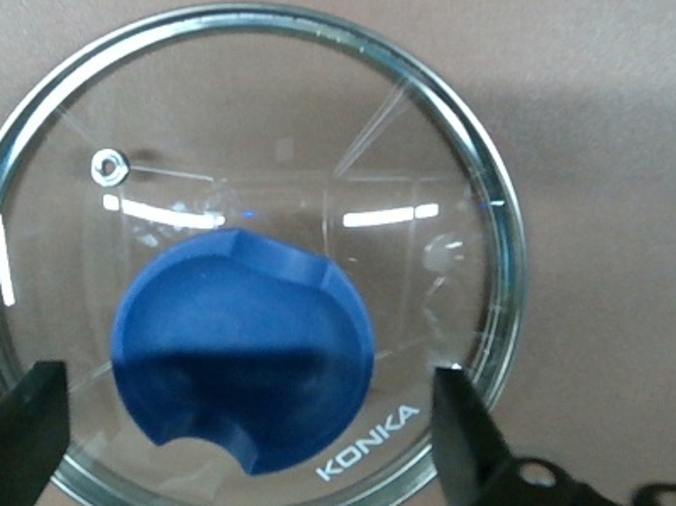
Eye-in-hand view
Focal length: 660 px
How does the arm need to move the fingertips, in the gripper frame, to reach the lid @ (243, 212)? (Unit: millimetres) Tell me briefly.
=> Travel 5 millimeters left, 42 millimeters up and 46 millimeters forward.
